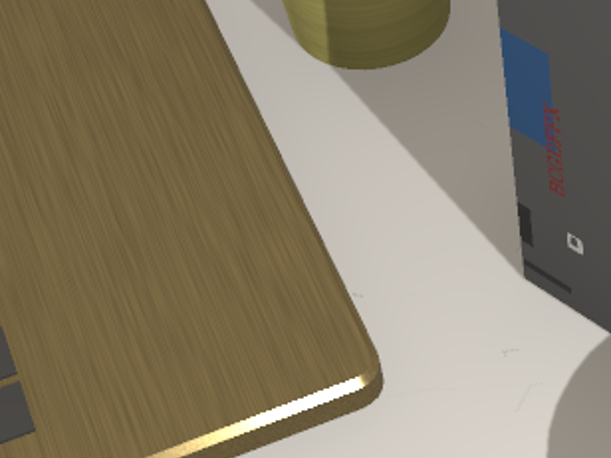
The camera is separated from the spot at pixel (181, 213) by 51.4 centimeters.
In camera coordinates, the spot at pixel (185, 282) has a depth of 49.8 centimeters.
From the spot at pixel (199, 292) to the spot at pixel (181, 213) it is 2.8 centimeters.
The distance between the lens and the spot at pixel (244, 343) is 48.2 centimeters.
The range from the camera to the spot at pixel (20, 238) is 51.7 centimeters.
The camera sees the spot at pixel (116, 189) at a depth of 52.3 centimeters.
